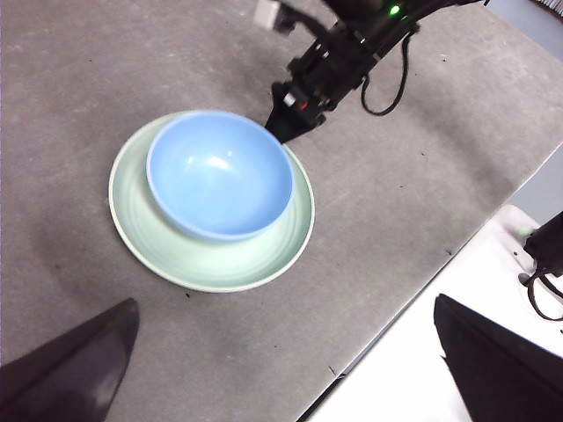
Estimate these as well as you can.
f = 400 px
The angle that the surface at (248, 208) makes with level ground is 18 degrees.
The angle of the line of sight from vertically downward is 35 degrees.
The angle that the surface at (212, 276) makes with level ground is 6 degrees.
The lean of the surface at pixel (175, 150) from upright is 30 degrees.
